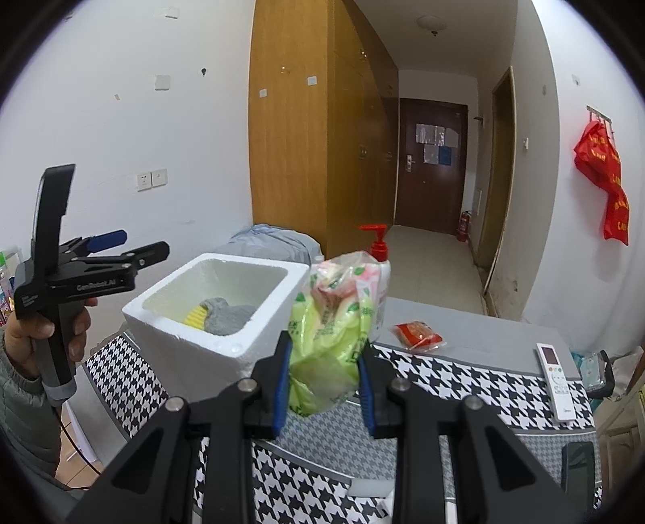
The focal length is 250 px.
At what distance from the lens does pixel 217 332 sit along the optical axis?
0.257 meters

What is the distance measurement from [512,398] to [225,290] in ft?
1.593

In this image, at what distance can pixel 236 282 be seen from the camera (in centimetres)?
34.2

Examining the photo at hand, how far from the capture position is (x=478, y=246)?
2399 millimetres

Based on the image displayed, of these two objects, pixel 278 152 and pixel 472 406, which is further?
pixel 278 152

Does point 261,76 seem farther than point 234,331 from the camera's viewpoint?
Yes

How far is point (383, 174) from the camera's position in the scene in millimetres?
2662

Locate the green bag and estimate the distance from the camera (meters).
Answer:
(330, 335), 0.102 meters

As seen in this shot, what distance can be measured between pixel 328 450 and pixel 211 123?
1.574 m

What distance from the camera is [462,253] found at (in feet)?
9.077

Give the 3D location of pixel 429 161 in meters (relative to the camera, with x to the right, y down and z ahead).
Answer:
(1.561, -1.668, 3.129)

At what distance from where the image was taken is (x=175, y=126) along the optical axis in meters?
0.948

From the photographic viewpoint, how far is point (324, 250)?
158.8 cm

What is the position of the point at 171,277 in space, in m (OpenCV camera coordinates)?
(-0.202, 0.003, 0.286)

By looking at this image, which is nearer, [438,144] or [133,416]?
[133,416]

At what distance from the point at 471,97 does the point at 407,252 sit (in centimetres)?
259.4

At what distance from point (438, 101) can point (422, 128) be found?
0.524 m

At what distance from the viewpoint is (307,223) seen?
1554 mm
